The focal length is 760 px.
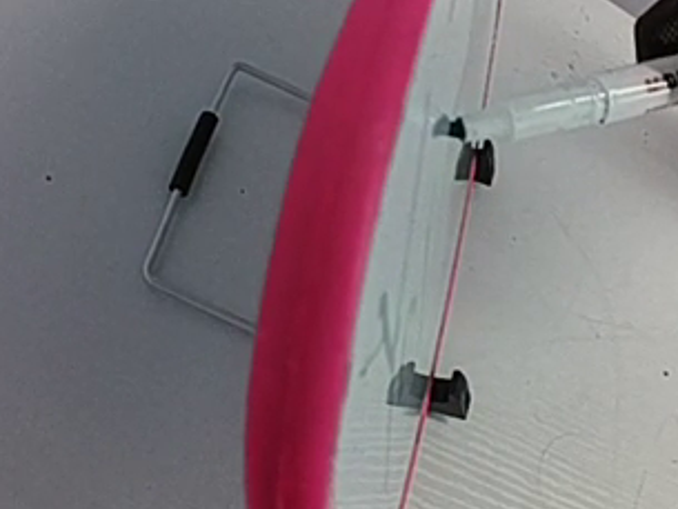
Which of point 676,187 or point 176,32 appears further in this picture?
point 676,187

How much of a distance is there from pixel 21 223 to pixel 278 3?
0.24 m

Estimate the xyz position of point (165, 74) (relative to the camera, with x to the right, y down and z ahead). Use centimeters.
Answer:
(-10.2, -10.5, 42.7)

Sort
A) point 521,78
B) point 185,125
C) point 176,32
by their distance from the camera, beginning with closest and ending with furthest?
point 185,125, point 176,32, point 521,78

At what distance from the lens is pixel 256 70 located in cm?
45.2

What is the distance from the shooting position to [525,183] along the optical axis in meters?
0.48

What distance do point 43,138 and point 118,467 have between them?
0.584 feet

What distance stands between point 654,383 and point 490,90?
230 millimetres

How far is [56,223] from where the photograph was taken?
357 millimetres

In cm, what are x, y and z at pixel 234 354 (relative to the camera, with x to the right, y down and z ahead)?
(-5.0, 4.8, 35.7)

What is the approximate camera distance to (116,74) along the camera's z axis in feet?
1.36

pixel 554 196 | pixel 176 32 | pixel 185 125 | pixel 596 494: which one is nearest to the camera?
pixel 596 494

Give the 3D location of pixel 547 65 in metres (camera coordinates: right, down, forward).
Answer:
(0.162, -0.144, 0.556)

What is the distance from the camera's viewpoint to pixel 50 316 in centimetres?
33.4

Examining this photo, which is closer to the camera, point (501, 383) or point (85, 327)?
point (85, 327)

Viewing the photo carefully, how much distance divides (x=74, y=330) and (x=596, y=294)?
306 millimetres

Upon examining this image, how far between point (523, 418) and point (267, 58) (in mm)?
263

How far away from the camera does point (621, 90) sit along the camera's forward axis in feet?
0.44

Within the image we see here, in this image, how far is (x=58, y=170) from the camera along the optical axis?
37.2 cm

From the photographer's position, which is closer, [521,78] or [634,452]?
[634,452]

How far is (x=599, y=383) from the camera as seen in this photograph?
1.382 ft

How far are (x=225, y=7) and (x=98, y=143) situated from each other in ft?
0.47

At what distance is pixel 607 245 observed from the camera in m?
0.48
